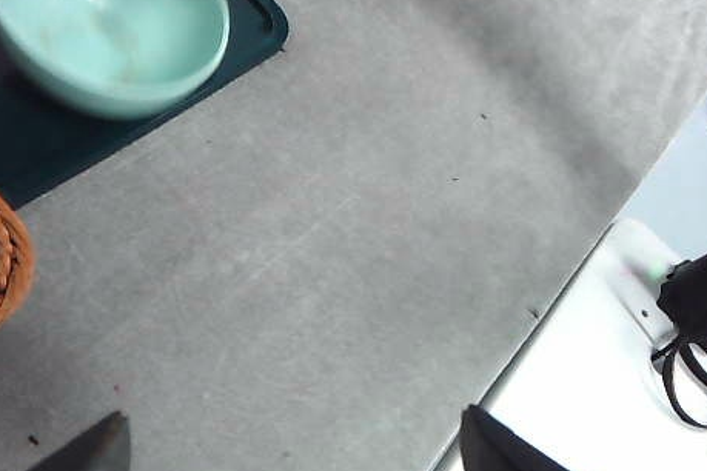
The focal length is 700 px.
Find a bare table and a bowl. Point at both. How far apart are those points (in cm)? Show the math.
Bare table: pixel (302, 245), depth ≈ 42.1 cm
Bowl: pixel (107, 5), depth ≈ 41.3 cm
Gap in the image plane ≈ 18.2 cm
Depth gap = 42.1 - 41.3 = 0.8 cm
Distance = √(gap in the image plane² + depth gap²) = √(18.2² + 0.8²) = 18.2 cm
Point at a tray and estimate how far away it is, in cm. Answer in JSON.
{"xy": [40, 122], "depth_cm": 38.4}
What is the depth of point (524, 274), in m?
0.483
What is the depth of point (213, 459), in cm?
34.6
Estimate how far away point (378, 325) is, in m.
0.417
